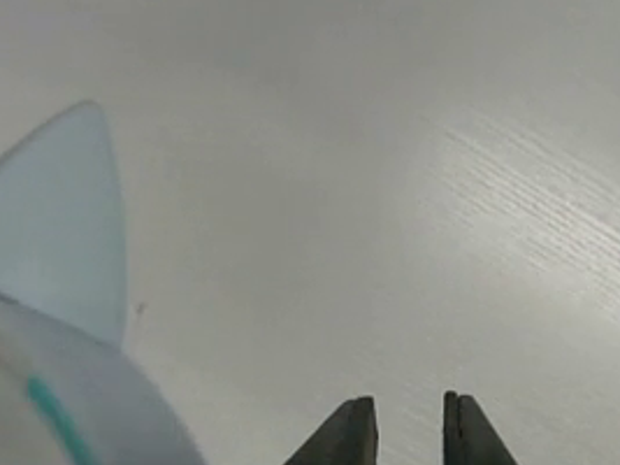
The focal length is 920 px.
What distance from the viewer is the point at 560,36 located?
1.385 ft

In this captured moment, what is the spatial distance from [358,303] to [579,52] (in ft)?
0.51

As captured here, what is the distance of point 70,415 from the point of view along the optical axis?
0.16 metres

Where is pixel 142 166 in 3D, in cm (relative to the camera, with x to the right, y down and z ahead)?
(-7.1, -2.8, 41.6)

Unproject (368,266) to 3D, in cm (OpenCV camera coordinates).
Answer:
(2.7, 1.5, 41.2)

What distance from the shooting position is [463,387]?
407 mm

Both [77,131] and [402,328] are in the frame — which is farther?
[402,328]

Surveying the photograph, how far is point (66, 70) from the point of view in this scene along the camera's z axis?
41.9 cm

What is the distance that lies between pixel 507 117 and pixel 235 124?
0.402ft

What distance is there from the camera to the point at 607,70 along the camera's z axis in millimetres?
421

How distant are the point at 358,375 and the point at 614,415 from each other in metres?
0.12

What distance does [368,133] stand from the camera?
417 millimetres

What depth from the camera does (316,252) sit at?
16.23 inches

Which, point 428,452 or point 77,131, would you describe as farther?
point 428,452

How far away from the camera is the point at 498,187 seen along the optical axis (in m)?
0.41

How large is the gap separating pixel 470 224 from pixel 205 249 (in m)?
0.12

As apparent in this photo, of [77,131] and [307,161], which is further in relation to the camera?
[307,161]

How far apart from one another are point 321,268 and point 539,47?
144mm

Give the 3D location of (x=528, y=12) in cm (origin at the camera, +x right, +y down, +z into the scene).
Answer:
(10.1, -10.2, 42.3)

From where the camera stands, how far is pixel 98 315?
184mm

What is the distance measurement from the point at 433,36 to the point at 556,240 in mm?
109
